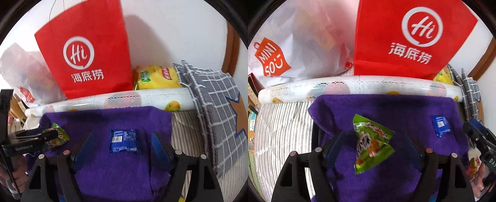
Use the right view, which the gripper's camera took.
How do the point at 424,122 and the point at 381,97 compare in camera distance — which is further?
the point at 424,122

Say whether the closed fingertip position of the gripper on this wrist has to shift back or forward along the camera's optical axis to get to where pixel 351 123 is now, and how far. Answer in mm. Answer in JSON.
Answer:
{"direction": "forward", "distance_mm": 28}

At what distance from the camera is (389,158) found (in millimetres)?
143

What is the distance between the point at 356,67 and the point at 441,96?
0.717 feet

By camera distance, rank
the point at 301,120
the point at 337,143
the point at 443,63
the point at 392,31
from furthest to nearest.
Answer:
the point at 443,63 > the point at 301,120 > the point at 392,31 > the point at 337,143

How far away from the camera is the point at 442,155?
6.2cm

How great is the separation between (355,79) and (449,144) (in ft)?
0.857

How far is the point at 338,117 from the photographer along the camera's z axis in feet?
0.516

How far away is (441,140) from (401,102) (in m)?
0.139

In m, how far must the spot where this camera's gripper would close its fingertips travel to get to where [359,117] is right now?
0.030

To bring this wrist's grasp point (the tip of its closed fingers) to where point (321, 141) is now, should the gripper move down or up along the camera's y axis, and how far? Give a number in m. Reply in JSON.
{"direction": "down", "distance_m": 0.018}

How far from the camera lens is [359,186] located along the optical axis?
111 millimetres

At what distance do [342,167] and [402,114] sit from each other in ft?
0.481

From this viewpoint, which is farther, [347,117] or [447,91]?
[447,91]

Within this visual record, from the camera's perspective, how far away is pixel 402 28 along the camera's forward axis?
115 mm

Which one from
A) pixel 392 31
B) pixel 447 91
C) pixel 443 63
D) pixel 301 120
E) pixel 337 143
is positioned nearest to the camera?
pixel 337 143

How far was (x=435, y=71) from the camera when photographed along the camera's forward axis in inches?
7.74

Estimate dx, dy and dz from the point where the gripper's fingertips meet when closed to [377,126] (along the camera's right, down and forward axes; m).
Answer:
(0.006, -0.005, 0.010)

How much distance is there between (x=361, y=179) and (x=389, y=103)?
0.142 m

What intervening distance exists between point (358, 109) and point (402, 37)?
153mm

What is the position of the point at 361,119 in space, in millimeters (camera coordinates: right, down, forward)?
(-18, 21, 142)

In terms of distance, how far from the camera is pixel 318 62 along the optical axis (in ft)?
0.451

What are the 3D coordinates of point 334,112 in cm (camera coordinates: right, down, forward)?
(-6.9, 1.2, 15.7)

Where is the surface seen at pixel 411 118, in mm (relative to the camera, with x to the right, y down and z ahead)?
(79, 25, 186)

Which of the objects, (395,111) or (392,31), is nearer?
(392,31)

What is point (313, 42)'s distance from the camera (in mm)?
103

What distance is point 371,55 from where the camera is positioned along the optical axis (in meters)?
0.168
